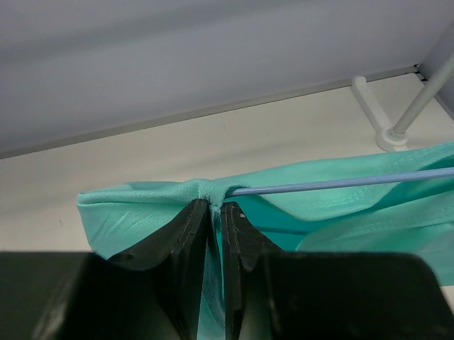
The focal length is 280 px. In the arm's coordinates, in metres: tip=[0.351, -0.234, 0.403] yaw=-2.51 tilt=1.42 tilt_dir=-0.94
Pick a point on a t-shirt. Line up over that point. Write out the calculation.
T-shirt: at (142, 212)
Where the gripper would land: (213, 205)
Gap right in the picture ~ -0.042 m
Gap up in the picture ~ 0.001 m
Picture right, in the arm's axes = (cos(yaw), sin(yaw)) = (cos(-2.51), sin(-2.51)) = (-0.807, -0.590)
Picture up, in the arm's axes = (-sin(yaw), cos(yaw)) = (0.590, -0.807)
Move = gap right * picture right + gap up * picture up = -0.042 * (-0.807, -0.590) + 0.001 * (0.590, -0.807) = (0.034, 0.024) m
Target = tip + move = (0.351, -0.234) + (0.034, 0.024) = (0.385, -0.210) m
Distance to move = sqrt(0.034**2 + 0.024**2) = 0.042 m
Lined up before the move (within 0.02 m)? 0.042 >= 0.02, so no
